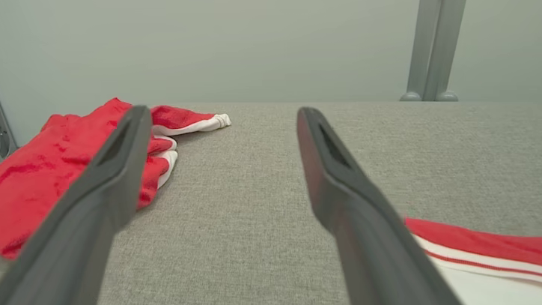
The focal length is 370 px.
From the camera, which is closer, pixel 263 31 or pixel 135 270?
pixel 135 270

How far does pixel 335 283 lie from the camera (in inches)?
10.00

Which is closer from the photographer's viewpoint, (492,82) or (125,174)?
(125,174)

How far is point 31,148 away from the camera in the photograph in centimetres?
31.2

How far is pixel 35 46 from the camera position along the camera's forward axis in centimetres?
74.3

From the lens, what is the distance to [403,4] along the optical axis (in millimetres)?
684

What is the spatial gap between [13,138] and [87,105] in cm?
26.1

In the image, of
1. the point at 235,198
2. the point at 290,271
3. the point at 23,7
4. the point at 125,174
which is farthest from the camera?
the point at 23,7

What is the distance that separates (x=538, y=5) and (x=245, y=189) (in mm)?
673

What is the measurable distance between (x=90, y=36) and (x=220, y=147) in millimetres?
540

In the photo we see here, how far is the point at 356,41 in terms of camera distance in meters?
0.725

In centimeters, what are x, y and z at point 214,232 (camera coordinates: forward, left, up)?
(28.6, 4.3, -6.1)

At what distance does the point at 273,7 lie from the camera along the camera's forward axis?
27.11 inches

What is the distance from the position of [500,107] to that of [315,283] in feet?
1.132

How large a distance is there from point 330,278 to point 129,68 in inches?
26.46

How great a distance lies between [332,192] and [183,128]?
31.0 cm

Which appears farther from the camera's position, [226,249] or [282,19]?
[282,19]

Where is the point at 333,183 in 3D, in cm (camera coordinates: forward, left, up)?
(8.8, -1.4, -0.7)

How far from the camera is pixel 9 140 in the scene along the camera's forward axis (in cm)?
87.0

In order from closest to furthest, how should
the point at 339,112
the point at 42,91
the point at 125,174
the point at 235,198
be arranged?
the point at 125,174 → the point at 235,198 → the point at 339,112 → the point at 42,91

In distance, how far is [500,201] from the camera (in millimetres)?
312

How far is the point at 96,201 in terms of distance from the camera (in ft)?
0.239

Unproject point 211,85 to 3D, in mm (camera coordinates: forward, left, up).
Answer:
(786, 128, 145)
